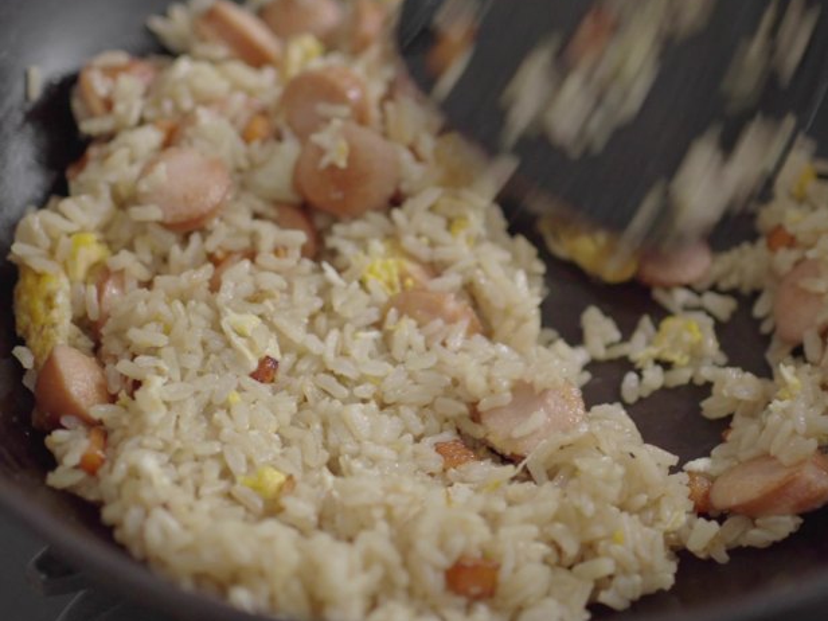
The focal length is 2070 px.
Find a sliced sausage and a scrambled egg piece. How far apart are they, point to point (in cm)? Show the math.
Sliced sausage: at (778, 485), depth ≈ 44.6 cm
Scrambled egg piece: at (589, 249), depth ≈ 51.1 cm
Offset in the image plane ≈ 6.4 cm
Depth offset = 51.1 − 44.6 = 6.5 cm
Distance = √(offset in the image plane² + depth offset²) = √(6.4² + 6.5²) = 9.1 cm
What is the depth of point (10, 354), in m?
0.47
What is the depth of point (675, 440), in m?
0.48
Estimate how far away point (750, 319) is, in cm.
50.9
